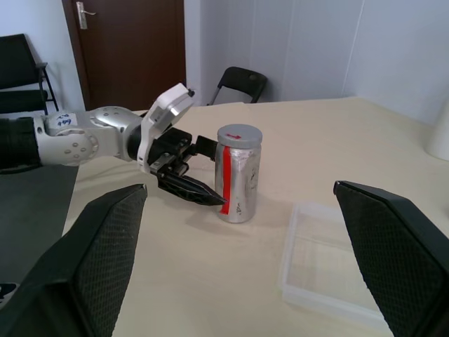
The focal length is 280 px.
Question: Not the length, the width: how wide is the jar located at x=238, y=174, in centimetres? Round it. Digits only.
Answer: 5

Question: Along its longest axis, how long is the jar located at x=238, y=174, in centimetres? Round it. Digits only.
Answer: 12

